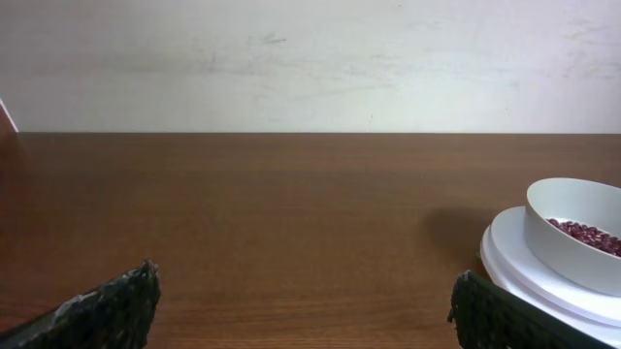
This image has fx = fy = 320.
Along the tool's pointing axis, how far past the tip is the bowl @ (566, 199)? Roughly is fine. Answer: The bowl is 8 inches ahead.
How far should you strafe to line up with the bowl? Roughly is fine. Answer: Probably 10 inches right.
